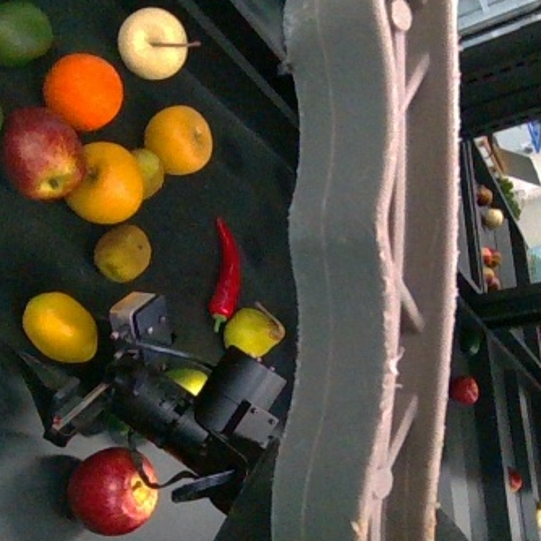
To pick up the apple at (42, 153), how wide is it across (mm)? approx. 72 millimetres
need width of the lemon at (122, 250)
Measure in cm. approx. 6.2 centimetres
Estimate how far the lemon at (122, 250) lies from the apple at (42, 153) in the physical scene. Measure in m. approx. 0.133 metres
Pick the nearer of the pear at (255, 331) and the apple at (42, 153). the apple
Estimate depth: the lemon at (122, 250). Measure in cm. approx. 67.0 centimetres
